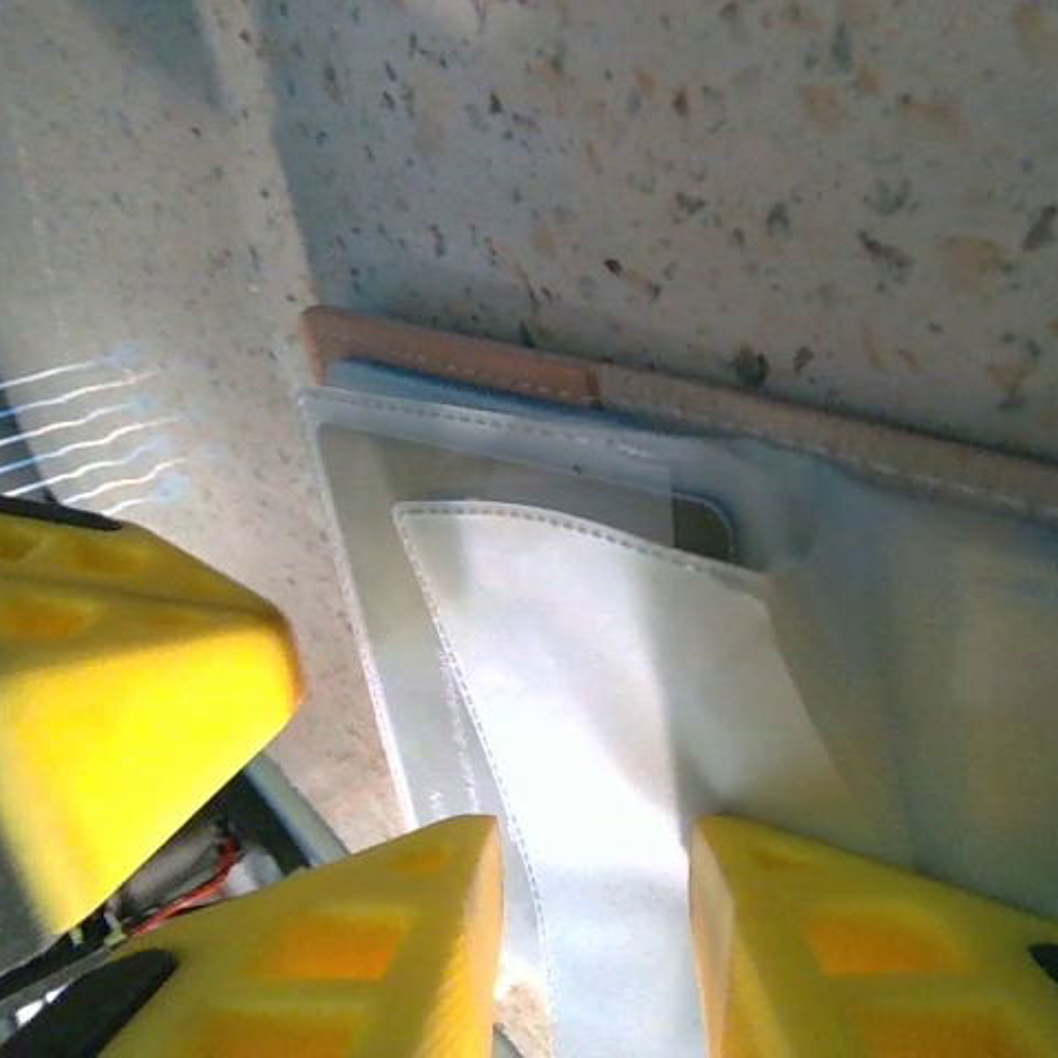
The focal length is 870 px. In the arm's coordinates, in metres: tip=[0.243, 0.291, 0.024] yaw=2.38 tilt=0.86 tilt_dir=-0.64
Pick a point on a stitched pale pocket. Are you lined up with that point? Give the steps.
Stitched pale pocket: at (604, 663)
Going straight down, the gripper lands at: (642, 824)
Offset right in the picture ≈ -0.005 m
Offset up in the picture ≈ 0.020 m
Picture right, in the arm's axes = (cos(yaw), sin(yaw)) = (cos(2.38), sin(2.38)) = (-0.724, 0.690)
Picture up, in the arm's axes = (-sin(yaw), cos(yaw)) = (-0.690, -0.724)
Move = offset right × picture right + offset up × picture up = -0.005 × (-0.724, 0.690) + 0.020 × (-0.690, -0.724) = (-0.010, -0.018) m
New position = tip + move = (0.243, 0.291) + (-0.010, -0.018) = (0.233, 0.273) m
Length of the move = √((-0.010)² + (-0.018)²) = 0.021 m
Lined up (within 0.02 m)? 0.021 ≥ 0.02, so no
